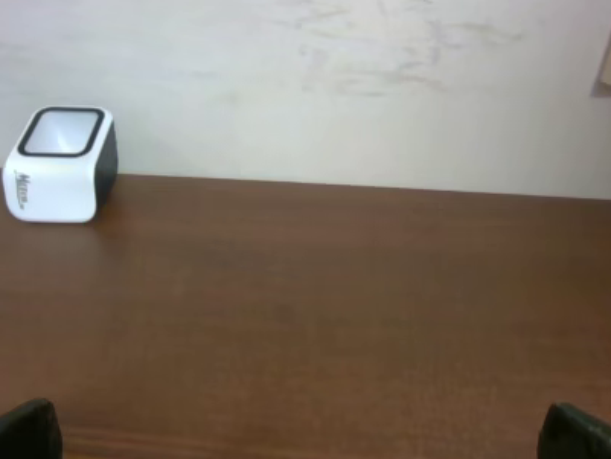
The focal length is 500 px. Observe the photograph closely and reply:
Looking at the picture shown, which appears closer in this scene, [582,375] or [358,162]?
[582,375]

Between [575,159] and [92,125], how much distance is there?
0.581 m

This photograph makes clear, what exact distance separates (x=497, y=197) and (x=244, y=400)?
453mm

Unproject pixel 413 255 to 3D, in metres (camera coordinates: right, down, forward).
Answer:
(0.107, 0.026, 0.491)

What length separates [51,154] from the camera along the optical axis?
0.495 m

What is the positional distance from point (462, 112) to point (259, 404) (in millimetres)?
444

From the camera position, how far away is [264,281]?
434 millimetres

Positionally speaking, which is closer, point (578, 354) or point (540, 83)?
point (578, 354)

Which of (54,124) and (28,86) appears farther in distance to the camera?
(28,86)

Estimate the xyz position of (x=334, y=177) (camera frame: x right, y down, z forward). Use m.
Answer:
(0.037, -0.066, 0.641)

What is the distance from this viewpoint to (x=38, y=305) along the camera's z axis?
0.384m

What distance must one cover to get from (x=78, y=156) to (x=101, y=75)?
0.135m

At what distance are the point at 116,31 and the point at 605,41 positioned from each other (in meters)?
0.552

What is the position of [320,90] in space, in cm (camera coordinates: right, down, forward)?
(1.8, -16.3, 58.9)

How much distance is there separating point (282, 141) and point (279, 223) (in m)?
0.132

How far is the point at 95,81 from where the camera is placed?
58.2cm

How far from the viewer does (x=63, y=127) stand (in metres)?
0.525

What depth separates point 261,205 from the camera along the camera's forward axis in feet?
1.875

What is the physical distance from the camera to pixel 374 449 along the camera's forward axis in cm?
28.6

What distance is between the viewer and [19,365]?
0.327 meters

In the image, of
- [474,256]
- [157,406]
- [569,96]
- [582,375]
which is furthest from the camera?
[569,96]

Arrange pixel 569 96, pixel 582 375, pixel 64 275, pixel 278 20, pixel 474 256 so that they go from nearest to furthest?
pixel 582 375, pixel 64 275, pixel 474 256, pixel 278 20, pixel 569 96

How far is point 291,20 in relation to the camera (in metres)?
0.552
